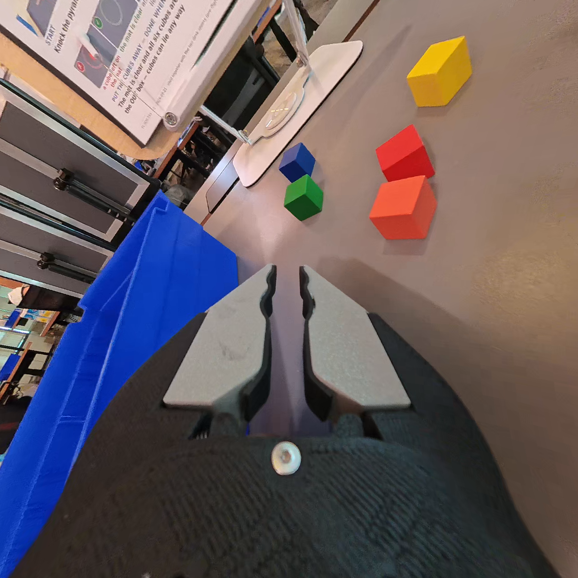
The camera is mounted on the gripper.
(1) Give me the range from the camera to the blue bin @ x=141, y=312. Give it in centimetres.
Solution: about 14.7 centimetres
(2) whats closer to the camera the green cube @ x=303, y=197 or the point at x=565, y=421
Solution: the point at x=565, y=421
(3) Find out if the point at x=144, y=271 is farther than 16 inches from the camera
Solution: no
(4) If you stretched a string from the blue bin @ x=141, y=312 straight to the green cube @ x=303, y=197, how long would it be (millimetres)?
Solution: about 151 millimetres
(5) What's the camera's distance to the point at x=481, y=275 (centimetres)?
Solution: about 11.7 centimetres
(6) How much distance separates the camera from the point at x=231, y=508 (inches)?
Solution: about 1.7 inches
